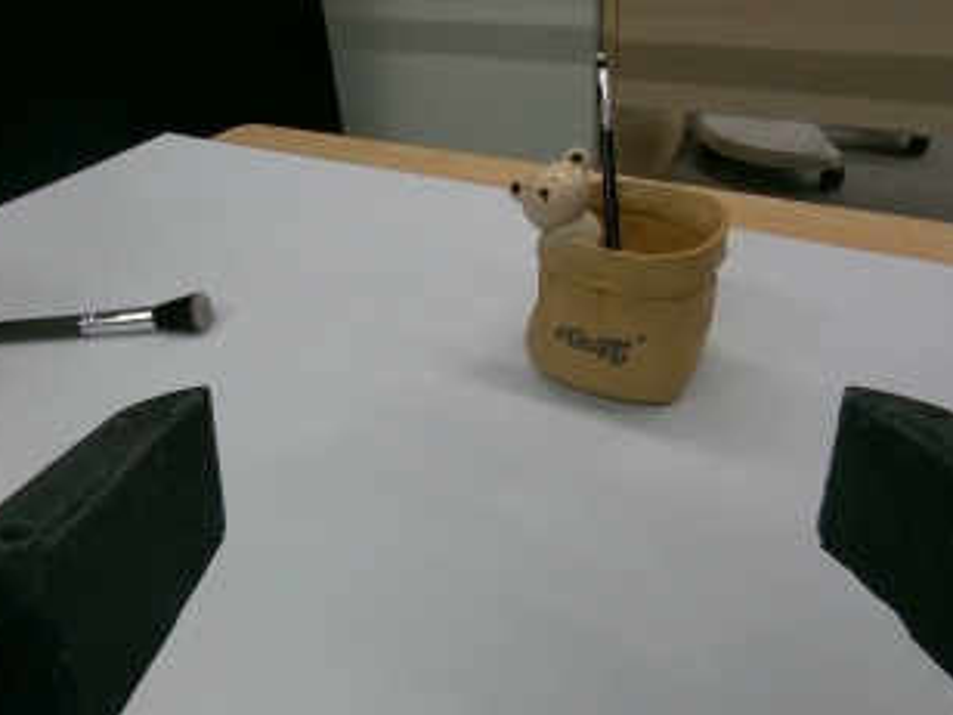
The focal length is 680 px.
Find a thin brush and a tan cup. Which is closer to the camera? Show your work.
Thin brush: pixel (184, 317), depth ≈ 37.5 cm
Tan cup: pixel (626, 301), depth ≈ 26.6 cm
Depths: 26.6 < 37.5
Closer to the camera: tan cup
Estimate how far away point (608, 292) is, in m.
0.27
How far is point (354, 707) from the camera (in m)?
0.21
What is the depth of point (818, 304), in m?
0.34
